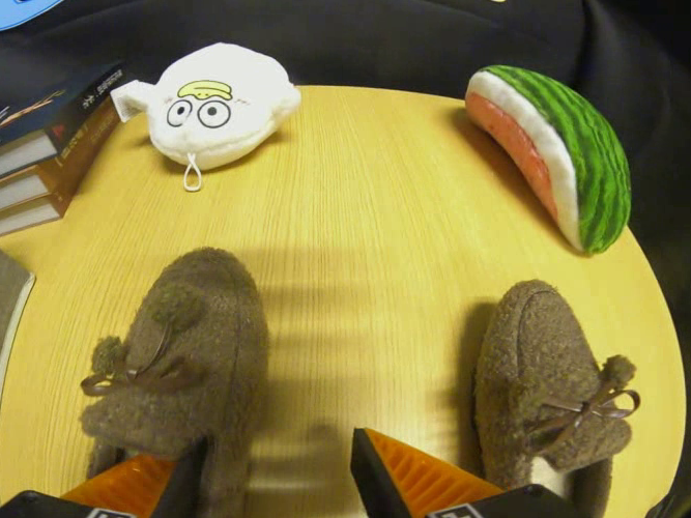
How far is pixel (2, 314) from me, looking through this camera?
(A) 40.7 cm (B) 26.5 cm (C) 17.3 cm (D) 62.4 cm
(C) 17.3 cm
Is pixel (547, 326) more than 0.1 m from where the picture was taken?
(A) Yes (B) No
(A) Yes
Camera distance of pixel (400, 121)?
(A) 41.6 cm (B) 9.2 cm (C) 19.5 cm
(A) 41.6 cm
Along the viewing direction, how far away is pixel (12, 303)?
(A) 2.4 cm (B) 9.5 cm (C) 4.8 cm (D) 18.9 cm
(D) 18.9 cm
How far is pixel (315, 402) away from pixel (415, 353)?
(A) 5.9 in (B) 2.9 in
(B) 2.9 in
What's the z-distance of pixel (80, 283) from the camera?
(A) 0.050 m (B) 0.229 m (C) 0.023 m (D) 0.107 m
(B) 0.229 m
